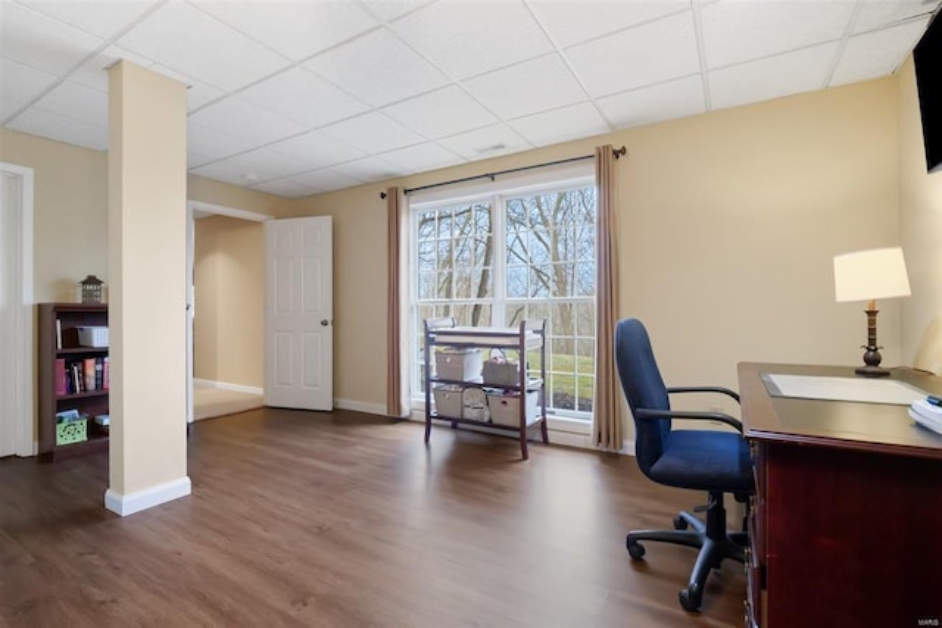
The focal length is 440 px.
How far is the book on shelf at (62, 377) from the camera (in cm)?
327.1
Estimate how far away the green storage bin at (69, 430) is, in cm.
329.7
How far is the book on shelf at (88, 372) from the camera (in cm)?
343.4
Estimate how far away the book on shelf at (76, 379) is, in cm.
338.1
